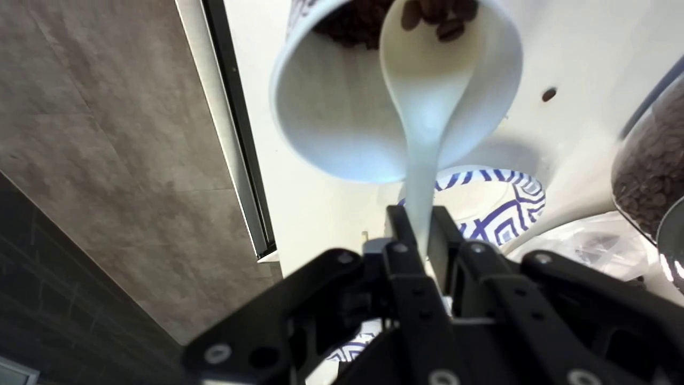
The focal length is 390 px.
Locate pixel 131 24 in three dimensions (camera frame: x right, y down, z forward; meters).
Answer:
(-0.613, -0.486, 1.124)

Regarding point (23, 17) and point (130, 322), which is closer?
point (23, 17)

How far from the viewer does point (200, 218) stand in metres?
1.976

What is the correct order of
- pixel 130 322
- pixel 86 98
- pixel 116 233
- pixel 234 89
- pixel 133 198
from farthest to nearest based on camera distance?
pixel 130 322, pixel 116 233, pixel 133 198, pixel 86 98, pixel 234 89

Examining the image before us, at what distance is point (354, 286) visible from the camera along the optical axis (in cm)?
11.7

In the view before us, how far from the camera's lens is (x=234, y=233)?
83.82 inches

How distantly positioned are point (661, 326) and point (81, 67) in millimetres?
1512

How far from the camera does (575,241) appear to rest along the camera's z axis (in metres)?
0.410

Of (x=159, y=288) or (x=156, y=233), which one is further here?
(x=159, y=288)

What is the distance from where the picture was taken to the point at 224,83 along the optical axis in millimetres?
342

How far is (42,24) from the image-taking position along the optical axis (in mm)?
1107

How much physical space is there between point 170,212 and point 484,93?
1.972 meters

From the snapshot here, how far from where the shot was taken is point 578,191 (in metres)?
0.400

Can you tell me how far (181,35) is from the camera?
3.810 feet

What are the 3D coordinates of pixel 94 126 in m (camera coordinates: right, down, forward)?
(-0.919, -0.246, 1.438)

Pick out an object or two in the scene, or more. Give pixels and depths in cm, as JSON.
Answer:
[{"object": "white plastic spoon", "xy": [425, 115], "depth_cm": 16.5}]

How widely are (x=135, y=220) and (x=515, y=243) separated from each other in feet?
6.376

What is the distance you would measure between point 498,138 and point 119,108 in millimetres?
1416
